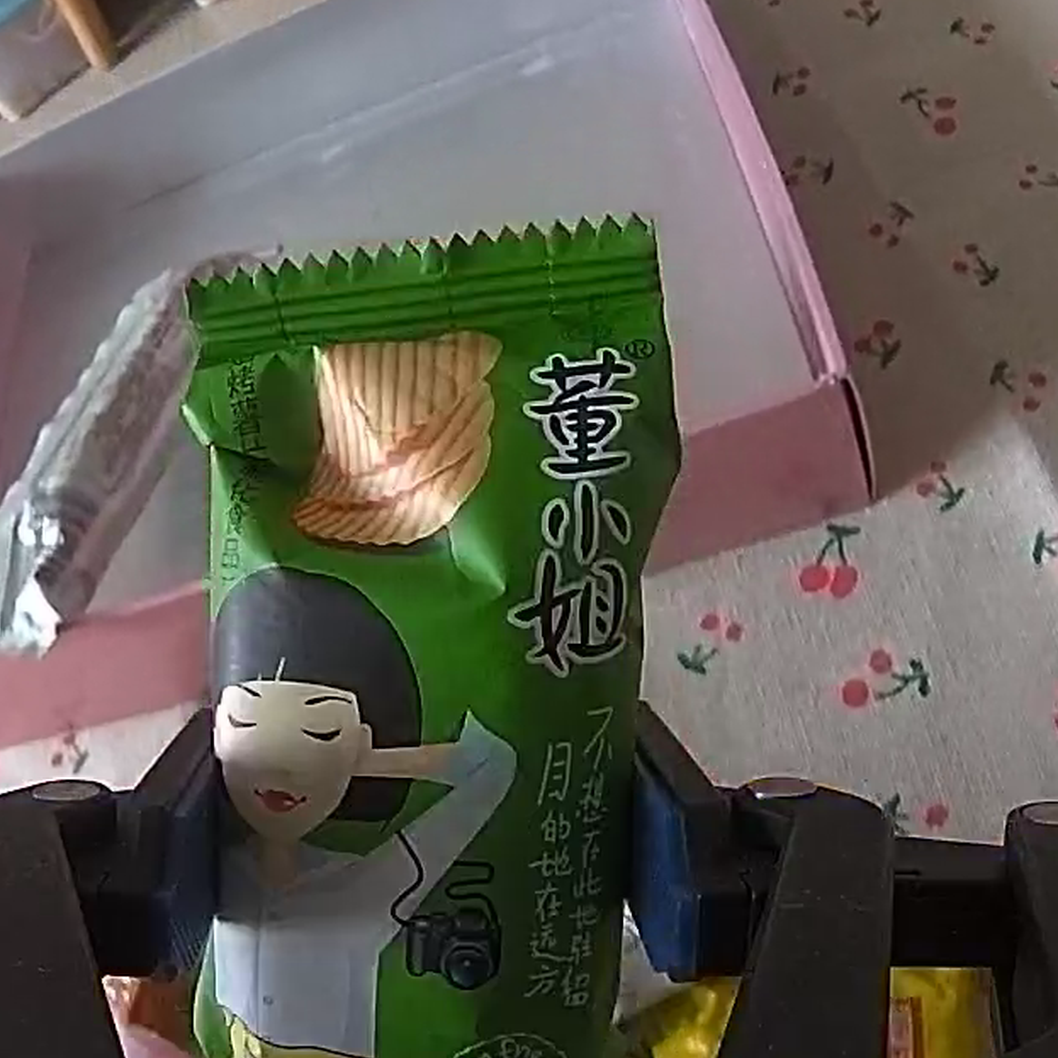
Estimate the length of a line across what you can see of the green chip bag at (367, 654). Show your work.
True span ≈ 4.1 cm
Endpoints: (212, 657), (641, 650)
Span in the image = √((641 − 212)² + (657 − 650)²) = 429 px
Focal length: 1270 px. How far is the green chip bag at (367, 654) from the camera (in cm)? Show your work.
Depth = focal length × true span / span in the image = 1270 × 4.1 / 429 = 12.1 cm
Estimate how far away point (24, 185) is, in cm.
40.9
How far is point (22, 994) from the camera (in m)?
0.07
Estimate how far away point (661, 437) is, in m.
0.12
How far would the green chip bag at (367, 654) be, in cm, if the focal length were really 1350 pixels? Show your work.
Depth = focal length × true span / span in the image = 1350 × 4.1 / 429 = 12.9 cm
